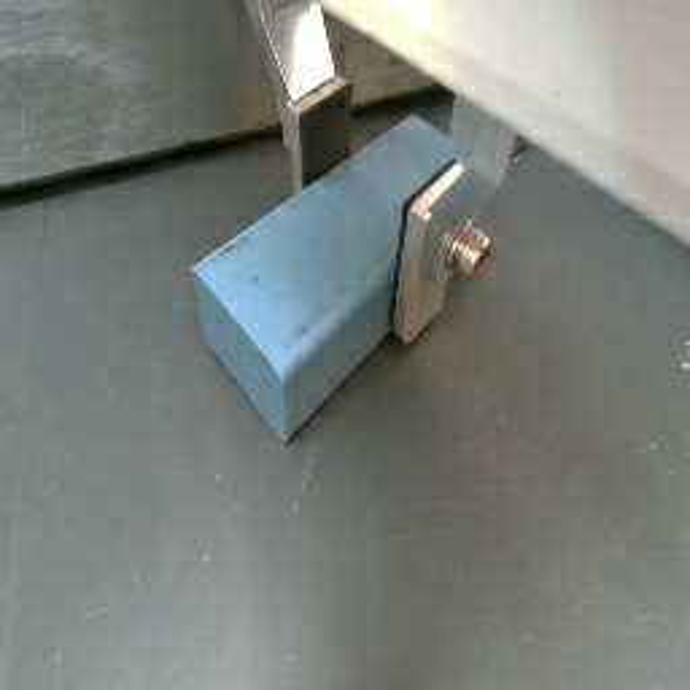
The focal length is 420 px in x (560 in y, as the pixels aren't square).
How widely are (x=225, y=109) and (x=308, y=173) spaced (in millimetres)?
74

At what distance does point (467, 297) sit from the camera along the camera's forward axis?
0.504 ft

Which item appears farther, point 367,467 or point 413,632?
point 367,467

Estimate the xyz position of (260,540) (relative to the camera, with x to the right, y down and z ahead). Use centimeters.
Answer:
(-2.0, 3.7, 10.7)

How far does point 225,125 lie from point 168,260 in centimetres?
6.3

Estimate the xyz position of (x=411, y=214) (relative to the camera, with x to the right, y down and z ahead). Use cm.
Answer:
(2.0, -2.7, 11.4)

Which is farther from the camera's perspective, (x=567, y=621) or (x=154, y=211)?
(x=154, y=211)

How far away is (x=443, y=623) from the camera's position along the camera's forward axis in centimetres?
9.8

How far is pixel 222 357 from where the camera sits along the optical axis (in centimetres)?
13.2

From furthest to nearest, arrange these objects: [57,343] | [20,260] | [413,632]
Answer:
[20,260]
[57,343]
[413,632]

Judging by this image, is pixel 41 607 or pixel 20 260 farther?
pixel 20 260

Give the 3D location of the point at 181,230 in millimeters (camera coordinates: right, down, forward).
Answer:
(-63, -36, 172)

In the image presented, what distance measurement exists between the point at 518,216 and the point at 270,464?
0.132m

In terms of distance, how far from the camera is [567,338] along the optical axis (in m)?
0.144

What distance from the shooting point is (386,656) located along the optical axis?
94mm

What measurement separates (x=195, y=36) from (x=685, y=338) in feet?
0.707

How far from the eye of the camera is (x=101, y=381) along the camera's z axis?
0.133 metres

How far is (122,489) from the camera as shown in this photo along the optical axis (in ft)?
0.374

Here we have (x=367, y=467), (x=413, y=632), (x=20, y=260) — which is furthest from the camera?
(x=20, y=260)

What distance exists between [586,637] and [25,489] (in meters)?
0.145

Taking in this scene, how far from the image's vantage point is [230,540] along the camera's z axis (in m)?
0.107

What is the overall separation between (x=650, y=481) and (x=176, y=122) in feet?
0.672

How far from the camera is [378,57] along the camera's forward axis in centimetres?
21.3
